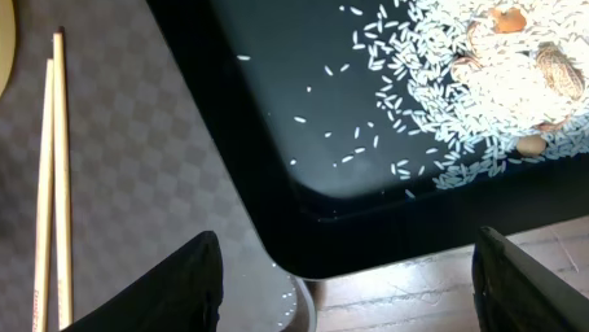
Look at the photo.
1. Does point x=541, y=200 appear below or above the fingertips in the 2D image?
above
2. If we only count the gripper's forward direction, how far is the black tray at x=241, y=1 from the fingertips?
14.9 centimeters
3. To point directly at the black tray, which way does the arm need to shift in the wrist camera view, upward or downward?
up
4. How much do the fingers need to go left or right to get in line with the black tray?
5.1 centimeters left
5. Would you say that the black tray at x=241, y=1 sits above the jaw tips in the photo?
yes
